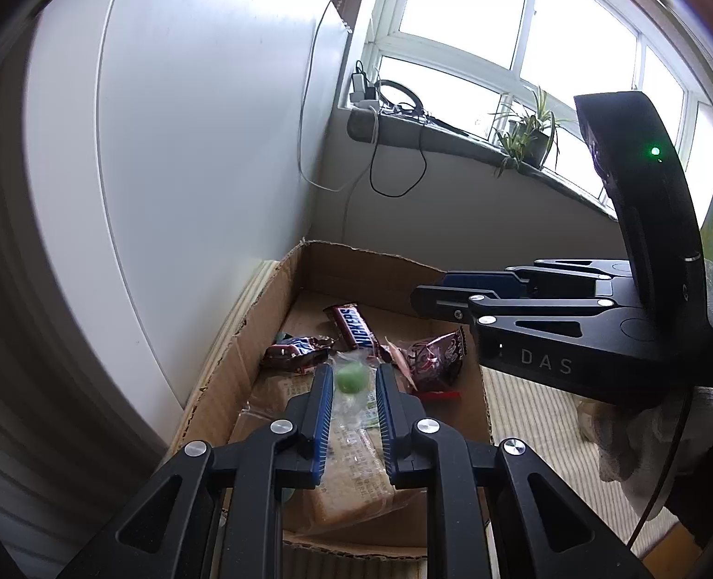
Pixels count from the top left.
Which lies at the greater depth: the spot at (429, 328) or the spot at (421, 377)?
Answer:
That would be the spot at (429, 328).
Say which is nearer to the lens: the spot at (579, 201) or the spot at (266, 360).
Answer:
the spot at (266, 360)
What depth would a depth sensor at the camera report for the spot at (226, 131)?
Answer:
17.9 cm.
Is the spot at (256, 438) located more distant from the camera compared to the spot at (460, 347)? Write 1 for yes and 0 for no.
Answer:
0
What is the true 3D distance from the spot at (226, 131) to the spot at (460, 347)?
Answer:
approx 25.4 cm
Q: distance between the spot at (421, 377) and the spot at (579, 201)?
Answer:
It's about 79.6 cm.
How far are the spot at (266, 360) and the spot at (429, 328) from each other?
Answer:
Somewhere around 18.2 cm.
